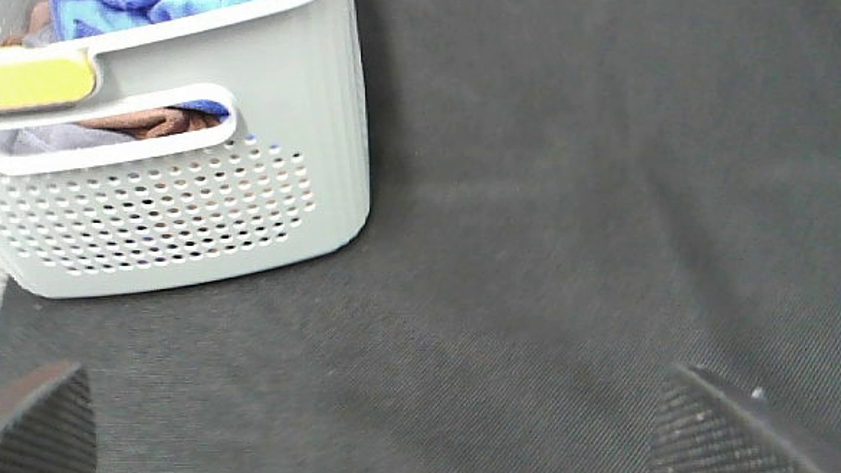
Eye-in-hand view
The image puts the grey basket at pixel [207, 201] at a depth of 38.1 cm.
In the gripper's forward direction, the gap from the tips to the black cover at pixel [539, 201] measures 33.8 cm.
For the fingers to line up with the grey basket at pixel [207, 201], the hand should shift 8.8 cm to the left.
